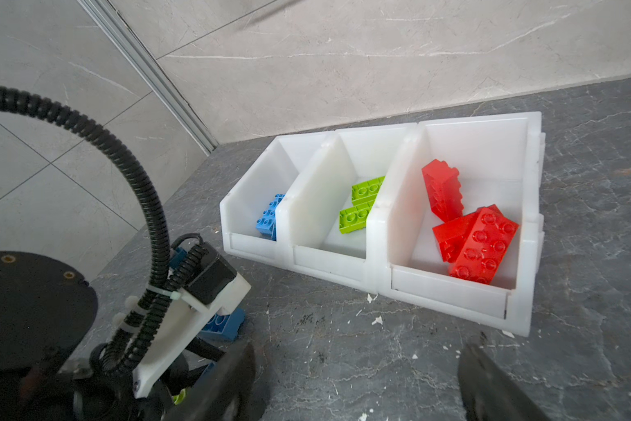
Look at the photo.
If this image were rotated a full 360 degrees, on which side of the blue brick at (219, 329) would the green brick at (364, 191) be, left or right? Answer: right
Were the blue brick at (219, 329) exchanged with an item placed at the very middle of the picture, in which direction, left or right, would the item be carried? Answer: left
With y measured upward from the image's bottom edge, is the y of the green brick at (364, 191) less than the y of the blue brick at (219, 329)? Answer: no
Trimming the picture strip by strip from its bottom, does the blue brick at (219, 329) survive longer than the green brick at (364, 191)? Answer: no
